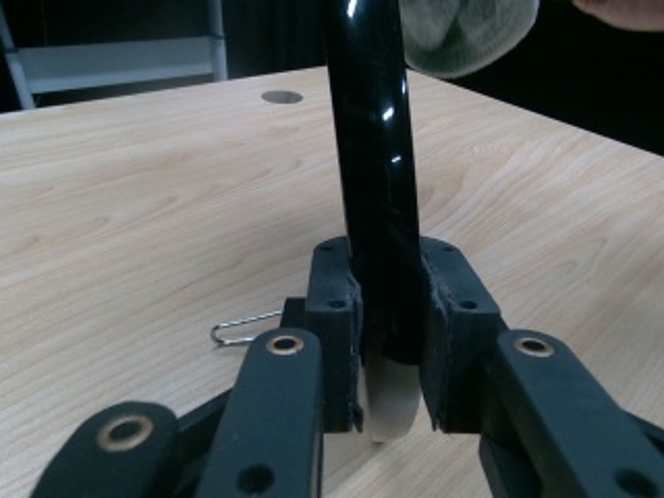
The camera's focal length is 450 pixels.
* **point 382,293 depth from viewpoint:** 9.0 centimeters
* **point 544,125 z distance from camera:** 53.6 centimeters
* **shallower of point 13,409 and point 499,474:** point 499,474
